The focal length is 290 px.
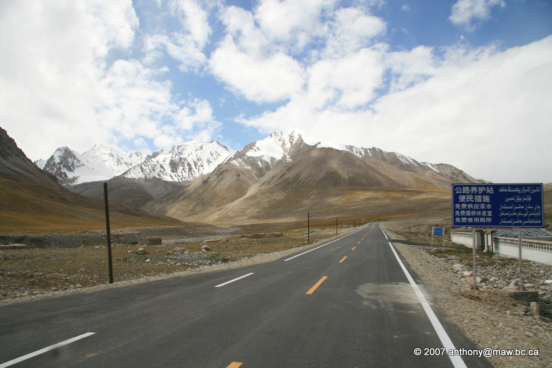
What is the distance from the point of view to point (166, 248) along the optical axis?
93.7ft

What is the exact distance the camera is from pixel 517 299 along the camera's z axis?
8125mm

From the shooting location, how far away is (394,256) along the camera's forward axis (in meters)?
19.5

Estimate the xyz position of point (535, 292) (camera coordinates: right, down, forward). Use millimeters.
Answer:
(7316, 3076, 8125)

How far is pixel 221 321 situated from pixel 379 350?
3378 millimetres

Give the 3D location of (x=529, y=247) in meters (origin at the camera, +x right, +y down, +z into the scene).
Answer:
(14.53, 3.65, 16.52)

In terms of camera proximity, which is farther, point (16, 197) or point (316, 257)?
point (16, 197)

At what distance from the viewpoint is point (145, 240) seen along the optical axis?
38.3 meters

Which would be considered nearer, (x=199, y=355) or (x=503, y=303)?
(x=199, y=355)

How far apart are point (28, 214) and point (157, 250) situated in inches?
2686

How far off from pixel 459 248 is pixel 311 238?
20.9 m

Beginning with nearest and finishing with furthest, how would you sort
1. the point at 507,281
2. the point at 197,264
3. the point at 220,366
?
the point at 220,366 < the point at 507,281 < the point at 197,264

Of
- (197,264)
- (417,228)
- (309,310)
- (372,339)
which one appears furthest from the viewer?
(417,228)

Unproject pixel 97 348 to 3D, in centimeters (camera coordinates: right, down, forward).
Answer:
(-326, 301, 525)

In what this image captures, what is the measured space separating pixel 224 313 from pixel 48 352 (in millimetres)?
3406

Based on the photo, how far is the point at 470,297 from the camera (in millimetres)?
8789

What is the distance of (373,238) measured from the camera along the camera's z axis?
36.8m

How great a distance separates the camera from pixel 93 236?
42.4 metres

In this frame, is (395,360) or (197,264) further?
(197,264)

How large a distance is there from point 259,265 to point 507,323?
35.8 feet

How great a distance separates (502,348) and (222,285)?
7942mm

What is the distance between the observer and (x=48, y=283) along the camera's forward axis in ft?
38.8

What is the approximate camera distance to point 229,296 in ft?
28.6
